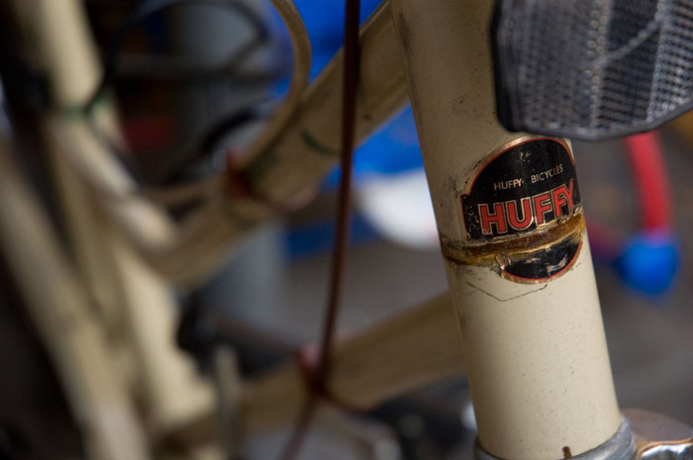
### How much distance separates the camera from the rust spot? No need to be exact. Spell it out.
Twenty-seven centimetres.

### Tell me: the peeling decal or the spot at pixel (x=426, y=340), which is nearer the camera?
The peeling decal.

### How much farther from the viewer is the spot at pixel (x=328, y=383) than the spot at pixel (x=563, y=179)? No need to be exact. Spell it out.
Nine centimetres.

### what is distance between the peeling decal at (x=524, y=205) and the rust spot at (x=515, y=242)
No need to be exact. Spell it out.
One centimetre.

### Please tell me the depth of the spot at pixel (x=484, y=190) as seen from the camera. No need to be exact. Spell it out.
Twenty-six centimetres.

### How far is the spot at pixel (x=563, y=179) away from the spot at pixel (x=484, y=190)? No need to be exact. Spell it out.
Two centimetres.

